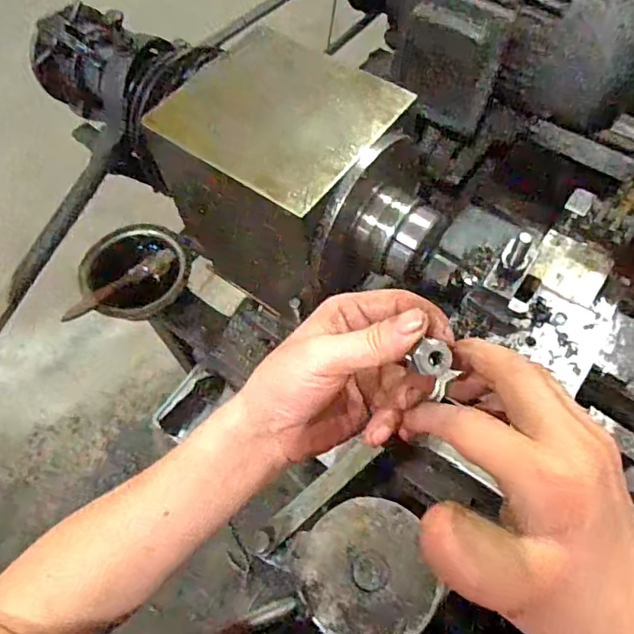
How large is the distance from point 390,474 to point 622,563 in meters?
0.228

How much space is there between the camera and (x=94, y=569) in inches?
12.08

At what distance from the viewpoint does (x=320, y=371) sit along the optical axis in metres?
0.266

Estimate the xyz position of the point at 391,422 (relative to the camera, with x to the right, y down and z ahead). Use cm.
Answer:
(3.7, 5.2, 26.6)

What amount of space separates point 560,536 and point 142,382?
132.5 centimetres

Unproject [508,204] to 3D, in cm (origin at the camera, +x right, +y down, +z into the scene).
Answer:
(23.0, -13.6, 63.7)

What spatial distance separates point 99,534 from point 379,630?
198mm

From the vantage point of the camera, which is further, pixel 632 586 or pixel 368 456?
pixel 368 456

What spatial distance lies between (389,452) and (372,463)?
16 mm

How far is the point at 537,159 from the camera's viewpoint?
60.7 cm

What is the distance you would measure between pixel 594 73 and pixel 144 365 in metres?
1.181

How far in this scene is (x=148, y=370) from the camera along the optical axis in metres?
1.412

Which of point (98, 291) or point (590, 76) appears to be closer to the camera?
point (590, 76)

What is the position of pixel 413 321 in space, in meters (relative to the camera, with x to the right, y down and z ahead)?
(0.047, 0.002, 0.257)

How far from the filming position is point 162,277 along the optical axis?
0.695 meters

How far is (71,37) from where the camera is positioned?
49.1cm

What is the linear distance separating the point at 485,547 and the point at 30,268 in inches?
17.66

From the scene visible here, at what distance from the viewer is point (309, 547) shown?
401 mm

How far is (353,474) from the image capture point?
0.416m

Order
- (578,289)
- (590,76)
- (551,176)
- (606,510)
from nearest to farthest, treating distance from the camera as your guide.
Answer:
(606,510) < (578,289) < (590,76) < (551,176)

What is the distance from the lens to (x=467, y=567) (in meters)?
0.212

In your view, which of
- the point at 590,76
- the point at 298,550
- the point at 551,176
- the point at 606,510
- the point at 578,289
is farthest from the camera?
the point at 551,176

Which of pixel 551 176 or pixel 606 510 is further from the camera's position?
pixel 551 176
